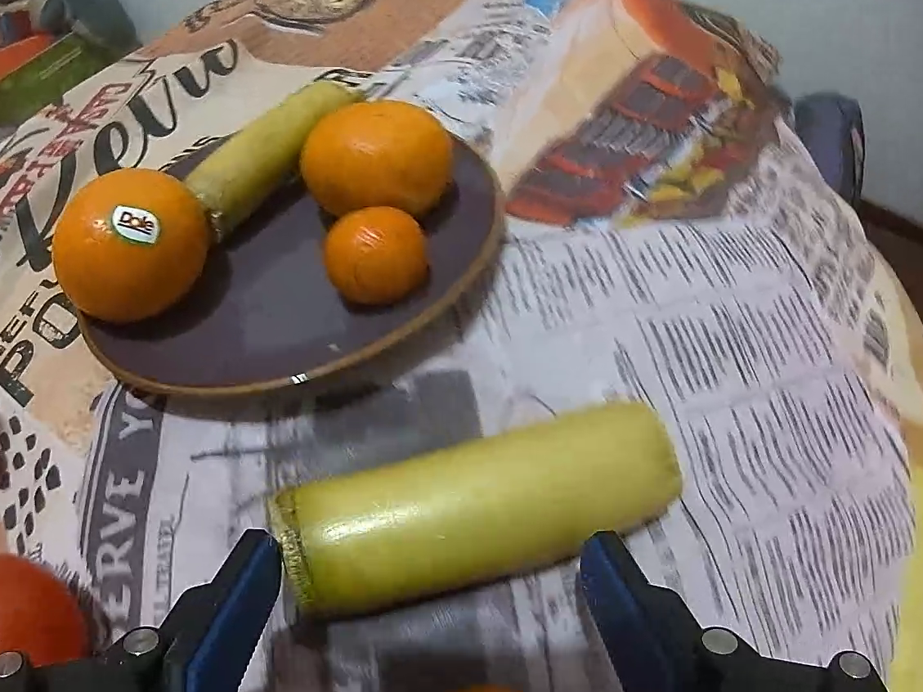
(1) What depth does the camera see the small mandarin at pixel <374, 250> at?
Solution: 16.5 centimetres
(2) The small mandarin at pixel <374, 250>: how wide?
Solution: 3.7 centimetres
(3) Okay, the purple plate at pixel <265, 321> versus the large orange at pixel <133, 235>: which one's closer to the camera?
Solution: the large orange
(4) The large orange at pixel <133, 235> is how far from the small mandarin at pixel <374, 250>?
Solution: 8.8 centimetres
